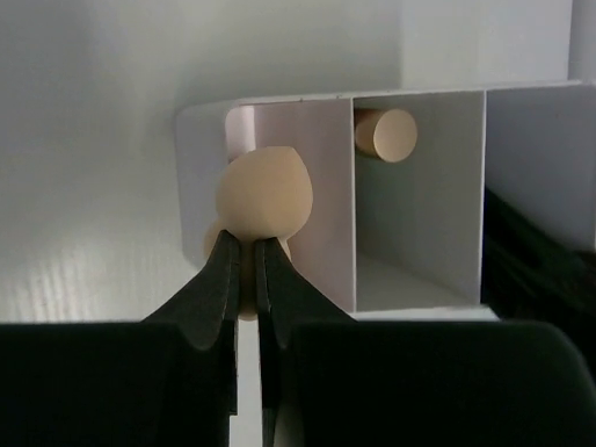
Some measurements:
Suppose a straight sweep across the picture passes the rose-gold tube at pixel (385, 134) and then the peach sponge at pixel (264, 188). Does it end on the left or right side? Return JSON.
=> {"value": "left"}
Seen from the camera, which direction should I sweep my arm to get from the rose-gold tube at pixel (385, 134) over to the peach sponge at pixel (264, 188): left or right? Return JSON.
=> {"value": "left"}
